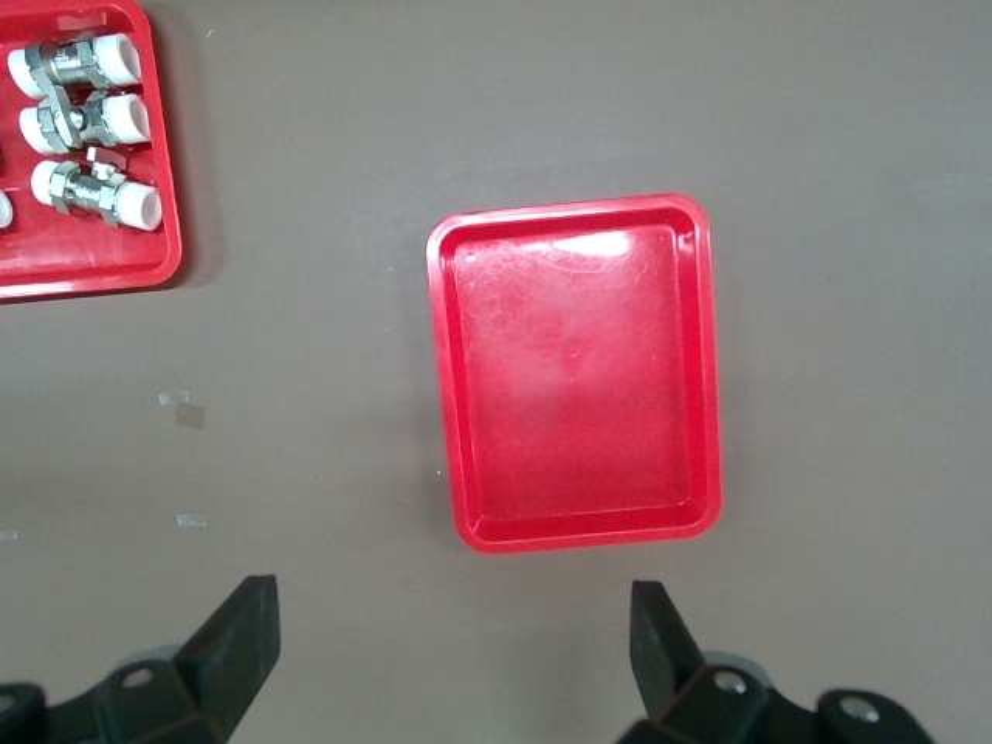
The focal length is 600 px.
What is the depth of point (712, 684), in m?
0.10
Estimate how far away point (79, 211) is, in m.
0.56
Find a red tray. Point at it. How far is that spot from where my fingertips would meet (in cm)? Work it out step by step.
Where the fingertips would meet: pixel (460, 592), depth ≈ 16.4 cm
Red tray: pixel (578, 372), depth ≈ 59.9 cm
Forward = object depth − fingertip depth = 59.9 − 16.4 = 43.5 cm
Right of the fingertips ≈ 9.0 cm
Down from the fingertips ≈ -6.1 cm
Distance = √(forward² + right² + down²) = √(43.5² + 9.0² + (-6.1)²) = 44.8 cm
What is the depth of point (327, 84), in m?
0.57
